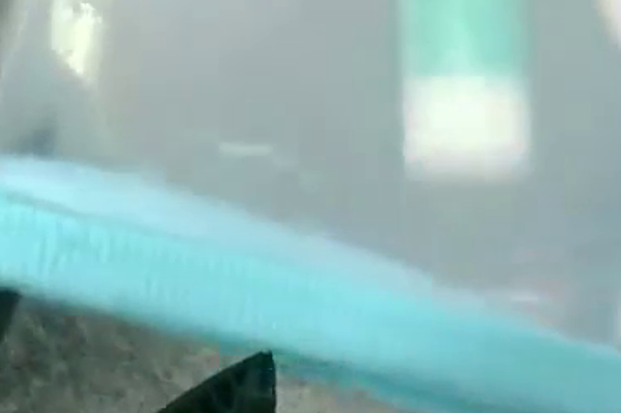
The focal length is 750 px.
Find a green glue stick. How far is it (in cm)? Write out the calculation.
Position in the image: (467, 120)
Opposite edges: (402, 23), (523, 20)
Size in pixels = √((523 - 402)² + (23 - 20)²) = 121 px
Physical size ≈ 2.7 cm
Distance = focal length · physical size / size in pixels = 750 · 2.7 / 121 = 16.7 cm
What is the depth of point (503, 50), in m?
0.169
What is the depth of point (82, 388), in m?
0.223
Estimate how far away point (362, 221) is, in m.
0.173
